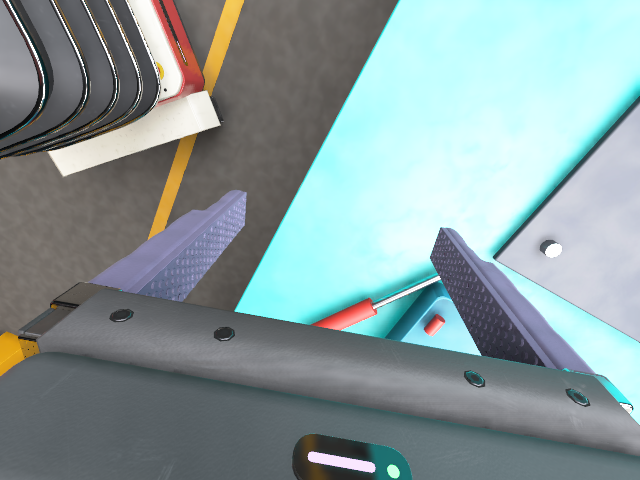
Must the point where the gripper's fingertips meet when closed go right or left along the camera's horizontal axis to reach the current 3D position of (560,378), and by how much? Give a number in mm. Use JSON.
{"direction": "right", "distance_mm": 45}

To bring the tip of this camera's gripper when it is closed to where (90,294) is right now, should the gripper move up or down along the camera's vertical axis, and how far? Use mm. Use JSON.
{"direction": "down", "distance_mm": 25}

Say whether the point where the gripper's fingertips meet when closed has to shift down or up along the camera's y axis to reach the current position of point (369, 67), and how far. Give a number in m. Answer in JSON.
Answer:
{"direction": "up", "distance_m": 0.145}

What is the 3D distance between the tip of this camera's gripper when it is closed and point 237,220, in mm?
67

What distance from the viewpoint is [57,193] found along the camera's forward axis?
4.037 feet

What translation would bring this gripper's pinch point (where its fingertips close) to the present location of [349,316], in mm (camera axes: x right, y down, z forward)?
(22, 101, 160)

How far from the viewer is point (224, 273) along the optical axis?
1.33 metres

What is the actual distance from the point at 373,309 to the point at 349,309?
0.094ft

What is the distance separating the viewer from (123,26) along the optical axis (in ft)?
2.37

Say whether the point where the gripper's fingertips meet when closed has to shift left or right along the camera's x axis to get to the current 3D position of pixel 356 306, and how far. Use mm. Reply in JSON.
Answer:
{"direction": "right", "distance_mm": 30}

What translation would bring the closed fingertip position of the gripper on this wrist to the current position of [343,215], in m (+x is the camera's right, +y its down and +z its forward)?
(0.012, -0.017, 0.129)

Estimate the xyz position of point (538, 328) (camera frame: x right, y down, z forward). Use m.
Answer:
(0.080, 0.032, 0.113)

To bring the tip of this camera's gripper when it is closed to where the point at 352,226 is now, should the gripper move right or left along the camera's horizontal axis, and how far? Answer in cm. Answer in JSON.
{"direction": "right", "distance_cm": 2.2}

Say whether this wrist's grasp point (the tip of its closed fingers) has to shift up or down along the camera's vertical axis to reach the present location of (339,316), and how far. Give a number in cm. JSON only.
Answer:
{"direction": "down", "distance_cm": 10.2}

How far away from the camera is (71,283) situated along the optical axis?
1.41 metres

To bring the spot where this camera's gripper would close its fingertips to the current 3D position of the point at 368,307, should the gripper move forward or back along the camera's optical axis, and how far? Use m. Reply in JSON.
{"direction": "forward", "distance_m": 0.153}

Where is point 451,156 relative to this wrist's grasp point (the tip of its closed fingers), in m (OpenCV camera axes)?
(0.116, -0.072, 0.096)

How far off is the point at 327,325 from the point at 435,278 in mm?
138

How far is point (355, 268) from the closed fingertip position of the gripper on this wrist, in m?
0.16

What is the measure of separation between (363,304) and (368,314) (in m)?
0.01
